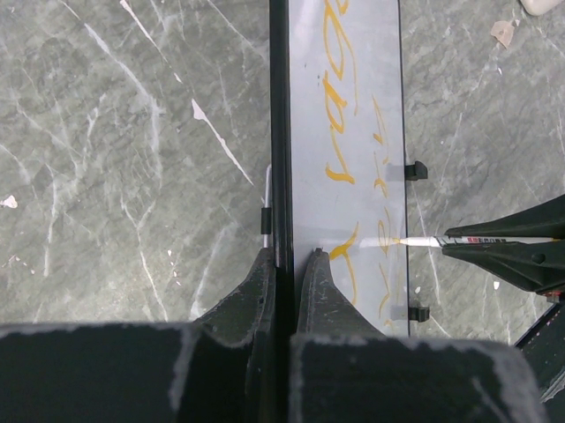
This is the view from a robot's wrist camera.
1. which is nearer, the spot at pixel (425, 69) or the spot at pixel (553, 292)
spot at pixel (553, 292)
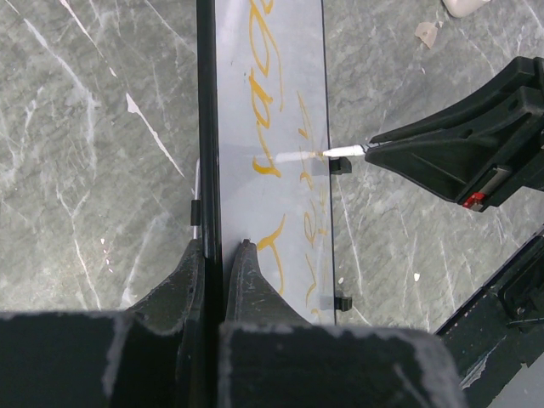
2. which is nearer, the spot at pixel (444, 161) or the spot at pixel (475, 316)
spot at pixel (444, 161)
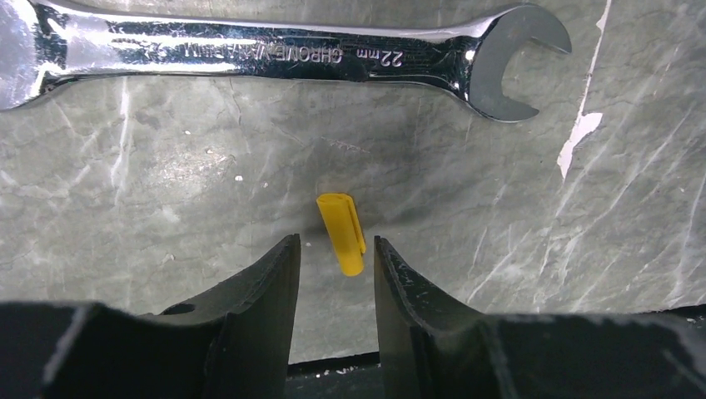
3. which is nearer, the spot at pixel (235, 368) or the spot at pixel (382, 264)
spot at pixel (235, 368)
